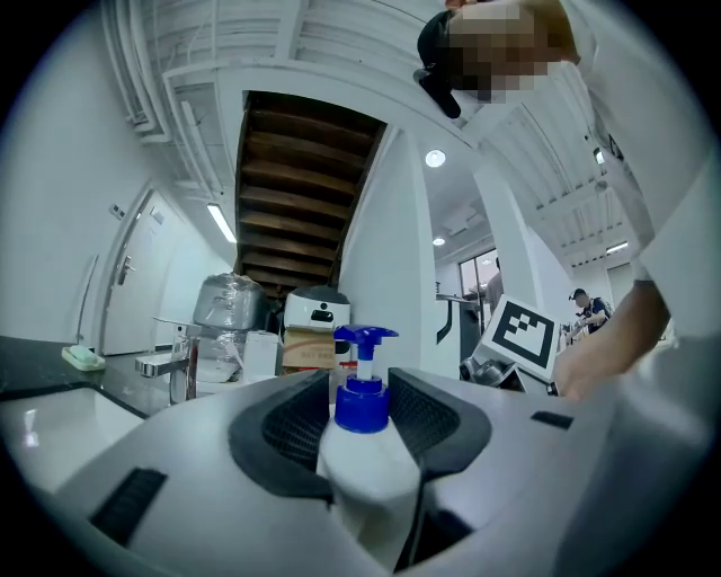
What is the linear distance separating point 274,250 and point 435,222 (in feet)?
17.343

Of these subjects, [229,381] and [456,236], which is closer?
[229,381]

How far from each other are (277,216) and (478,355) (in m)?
2.064

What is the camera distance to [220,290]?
3.519ft

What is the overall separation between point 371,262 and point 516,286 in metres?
1.138

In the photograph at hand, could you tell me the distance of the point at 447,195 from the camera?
4044 mm

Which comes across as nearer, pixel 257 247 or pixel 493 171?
pixel 493 171

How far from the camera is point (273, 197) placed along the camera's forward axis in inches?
59.86

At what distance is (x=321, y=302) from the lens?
1.241m

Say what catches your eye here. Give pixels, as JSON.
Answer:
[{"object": "soap dispenser", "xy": [363, 452]}]

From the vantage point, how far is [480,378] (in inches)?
4.83

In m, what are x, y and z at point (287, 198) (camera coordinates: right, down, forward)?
(-0.748, -0.912, 1.570)

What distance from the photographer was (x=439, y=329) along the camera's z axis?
3.438 feet

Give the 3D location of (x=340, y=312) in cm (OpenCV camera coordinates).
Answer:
(-15.1, 20.3, 130.7)

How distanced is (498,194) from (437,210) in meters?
4.014

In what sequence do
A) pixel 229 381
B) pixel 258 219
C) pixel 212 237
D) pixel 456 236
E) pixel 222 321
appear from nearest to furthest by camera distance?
pixel 229 381
pixel 222 321
pixel 258 219
pixel 212 237
pixel 456 236

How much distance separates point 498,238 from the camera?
1.139 m

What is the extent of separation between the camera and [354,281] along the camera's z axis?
180.6 centimetres
